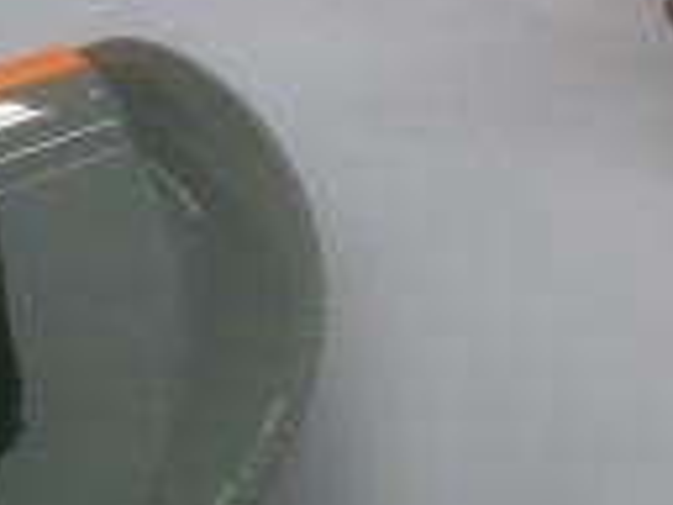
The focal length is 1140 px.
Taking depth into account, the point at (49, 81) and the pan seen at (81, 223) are 4.1cm apart.
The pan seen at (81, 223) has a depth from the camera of 21.4cm.
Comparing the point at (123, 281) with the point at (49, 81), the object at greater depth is the point at (49, 81).
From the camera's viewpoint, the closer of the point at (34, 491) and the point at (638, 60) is the point at (34, 491).
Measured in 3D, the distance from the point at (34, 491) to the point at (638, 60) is 18.0cm.
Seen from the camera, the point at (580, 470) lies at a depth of 18.7cm.
